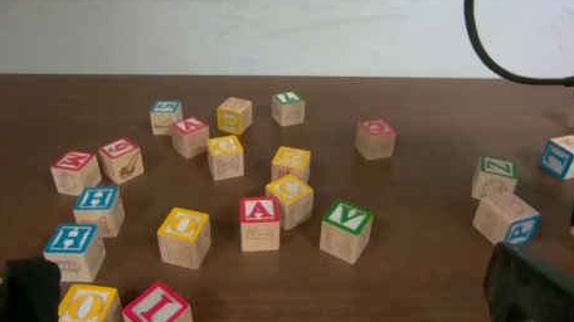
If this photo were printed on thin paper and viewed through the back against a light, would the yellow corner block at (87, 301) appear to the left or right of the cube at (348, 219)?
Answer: right
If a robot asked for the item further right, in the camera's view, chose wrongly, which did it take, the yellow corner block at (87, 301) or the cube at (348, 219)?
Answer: the yellow corner block
